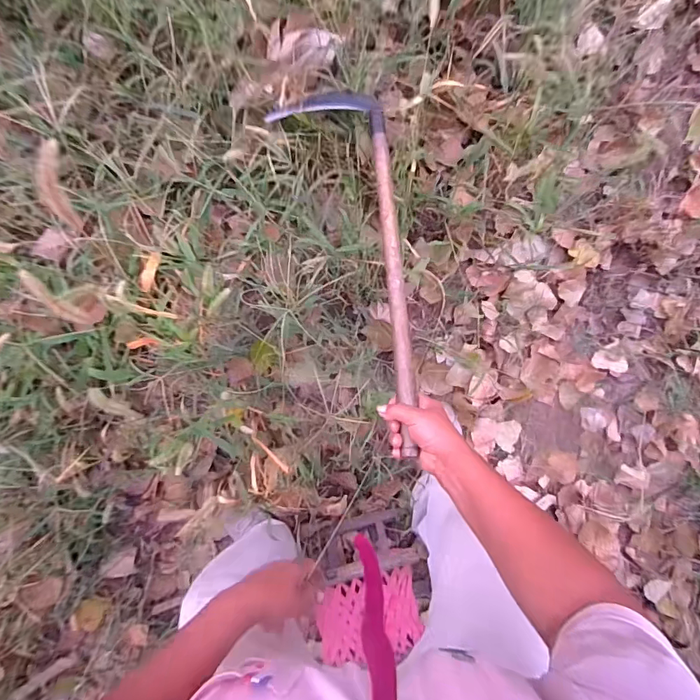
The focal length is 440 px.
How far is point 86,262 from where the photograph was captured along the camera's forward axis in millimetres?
736

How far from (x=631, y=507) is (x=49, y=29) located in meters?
1.605

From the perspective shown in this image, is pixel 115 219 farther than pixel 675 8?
No

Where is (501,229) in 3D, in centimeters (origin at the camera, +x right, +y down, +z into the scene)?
(34.5, -27.5, 99.9)

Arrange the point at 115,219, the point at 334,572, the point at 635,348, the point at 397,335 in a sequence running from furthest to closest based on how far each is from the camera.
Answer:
the point at 635,348 > the point at 334,572 > the point at 115,219 > the point at 397,335

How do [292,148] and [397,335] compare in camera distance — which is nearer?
[397,335]

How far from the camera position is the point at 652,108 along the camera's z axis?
0.970 meters

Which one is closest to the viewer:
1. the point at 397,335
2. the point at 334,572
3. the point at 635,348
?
the point at 397,335

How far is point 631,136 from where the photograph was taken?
37.94 inches

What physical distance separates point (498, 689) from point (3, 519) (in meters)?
1.097

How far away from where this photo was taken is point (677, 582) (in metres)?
1.055

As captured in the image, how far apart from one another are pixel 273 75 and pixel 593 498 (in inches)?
44.72

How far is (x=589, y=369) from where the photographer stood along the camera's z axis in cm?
104.7

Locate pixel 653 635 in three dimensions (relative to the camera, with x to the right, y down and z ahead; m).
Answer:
(0.222, 0.209, 0.321)

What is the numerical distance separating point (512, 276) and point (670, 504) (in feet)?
2.255

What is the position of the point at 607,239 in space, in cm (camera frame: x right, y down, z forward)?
(59.5, -25.6, 101.2)

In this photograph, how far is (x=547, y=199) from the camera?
3.160 feet

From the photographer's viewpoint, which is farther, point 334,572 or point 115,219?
point 334,572

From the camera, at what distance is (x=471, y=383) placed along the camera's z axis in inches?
40.68

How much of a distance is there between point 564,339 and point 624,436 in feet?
0.874

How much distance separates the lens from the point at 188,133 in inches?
31.39

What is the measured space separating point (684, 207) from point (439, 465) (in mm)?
949

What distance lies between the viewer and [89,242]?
0.733 metres
